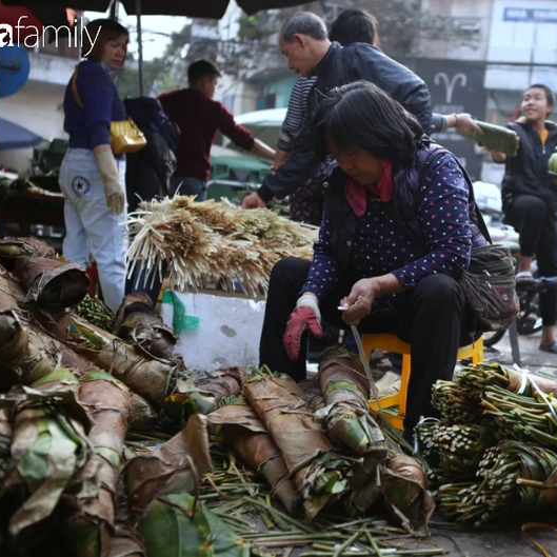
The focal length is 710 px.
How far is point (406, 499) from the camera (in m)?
1.958
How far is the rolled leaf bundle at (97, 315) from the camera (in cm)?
365.2
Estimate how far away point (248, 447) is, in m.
2.266
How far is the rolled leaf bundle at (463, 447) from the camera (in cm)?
217.6
